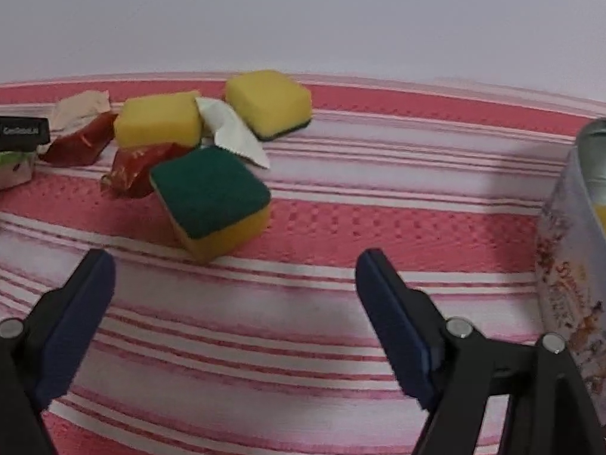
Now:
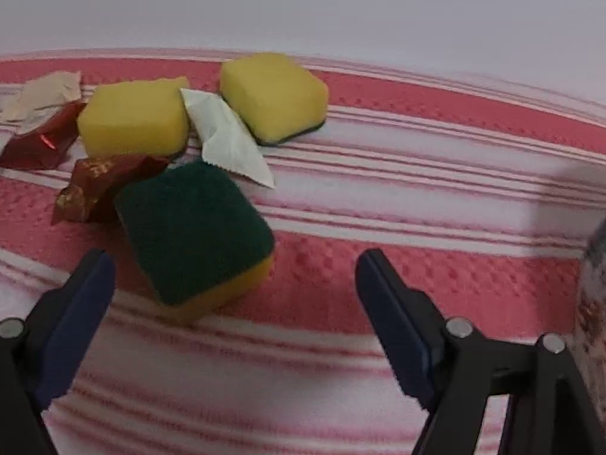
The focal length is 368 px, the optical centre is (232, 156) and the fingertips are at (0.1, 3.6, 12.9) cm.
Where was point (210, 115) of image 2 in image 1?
[219, 114]
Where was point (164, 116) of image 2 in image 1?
[183, 116]
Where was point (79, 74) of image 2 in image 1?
[106, 93]
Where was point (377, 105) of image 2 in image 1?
[355, 108]
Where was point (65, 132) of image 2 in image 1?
[100, 136]
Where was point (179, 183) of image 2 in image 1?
[198, 161]
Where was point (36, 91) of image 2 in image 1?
[70, 106]
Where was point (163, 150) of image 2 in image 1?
[184, 141]
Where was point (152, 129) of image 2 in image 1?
[175, 126]
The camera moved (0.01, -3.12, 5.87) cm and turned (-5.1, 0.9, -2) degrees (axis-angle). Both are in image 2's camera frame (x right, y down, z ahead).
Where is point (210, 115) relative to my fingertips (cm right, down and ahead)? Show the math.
Match in image 1: (219, 114)
Lens distortion: small
With the camera's turn undone = (219, 114) rotated by (5.1, -0.9, 2) degrees = (215, 80)
Shift in y = 80 - 115 = -35 px
Pixels from centre = 80 - 156 = -76 px
Depth = (focal length * move down - pixels from centre * move ahead) / shift = (368 * (-3.12) - (-76) * 5.87) / (-35) = (-1148.16 - (-446.12)) / (-35) = -702.04 / (-35) = 20.1 cm
Right of the camera = (x - centre x) * depth / focal length = (210 - 232) * 20.1 / 368 = -1.2 cm
Down from the camera = (y - centre y) * depth / focal length = (115 - 156) * 20.1 / 368 = -2.2 cm
From the fingertips = (right, down, depth) - fingertips = (-1.2, -2.2, 20.1) - (0.1, 3.6, 12.9) = (-1.3, -5.8, 7.2) cm
Between the fingers? no
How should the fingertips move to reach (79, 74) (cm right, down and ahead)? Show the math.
Match in image 1: (106, 93)
Lens distortion: too large to triangulate
Depth ~ 29.2 cm
Right of the camera ~ -13.2 cm
Down from the camera ~ -7.1 cm
From the fingertips = (right, down, depth) - fingertips = (-13.2, -7.1, 29.2) - (0.1, 3.6, 12.9) = (-13.3, -10.7, 16.3) cm
Between the fingers? no
